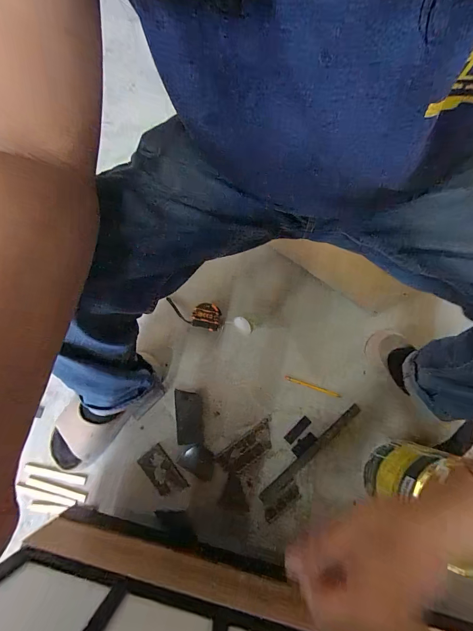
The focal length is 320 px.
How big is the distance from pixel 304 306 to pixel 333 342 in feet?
0.366

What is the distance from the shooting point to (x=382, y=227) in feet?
1.373

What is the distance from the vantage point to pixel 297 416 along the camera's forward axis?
71.4cm

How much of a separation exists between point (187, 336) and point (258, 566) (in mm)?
499

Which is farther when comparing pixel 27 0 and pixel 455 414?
pixel 455 414

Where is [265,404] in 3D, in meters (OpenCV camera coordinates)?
(0.065, 0.203, 0.722)

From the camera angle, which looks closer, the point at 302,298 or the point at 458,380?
the point at 458,380

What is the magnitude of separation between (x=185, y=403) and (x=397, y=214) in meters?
0.560

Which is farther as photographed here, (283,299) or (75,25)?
(283,299)

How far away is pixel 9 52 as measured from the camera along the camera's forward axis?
0.668ft

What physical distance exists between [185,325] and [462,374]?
1.809 feet

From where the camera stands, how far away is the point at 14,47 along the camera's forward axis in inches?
8.02

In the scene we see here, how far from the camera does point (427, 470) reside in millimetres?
499

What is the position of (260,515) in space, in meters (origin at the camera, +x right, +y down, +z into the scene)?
(0.050, 0.423, 0.672)

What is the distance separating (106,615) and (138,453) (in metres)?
0.317

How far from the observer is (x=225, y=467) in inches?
27.45

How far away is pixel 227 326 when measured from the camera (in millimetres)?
776

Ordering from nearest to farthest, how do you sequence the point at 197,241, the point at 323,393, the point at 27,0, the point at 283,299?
the point at 27,0
the point at 197,241
the point at 323,393
the point at 283,299

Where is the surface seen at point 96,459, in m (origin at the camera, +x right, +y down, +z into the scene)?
(-0.309, 0.318, 0.702)

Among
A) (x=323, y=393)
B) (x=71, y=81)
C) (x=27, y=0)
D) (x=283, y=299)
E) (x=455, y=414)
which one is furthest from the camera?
(x=283, y=299)

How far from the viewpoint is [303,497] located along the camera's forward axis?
0.673 metres

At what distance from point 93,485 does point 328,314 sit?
0.659 meters

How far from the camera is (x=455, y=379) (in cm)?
50.3
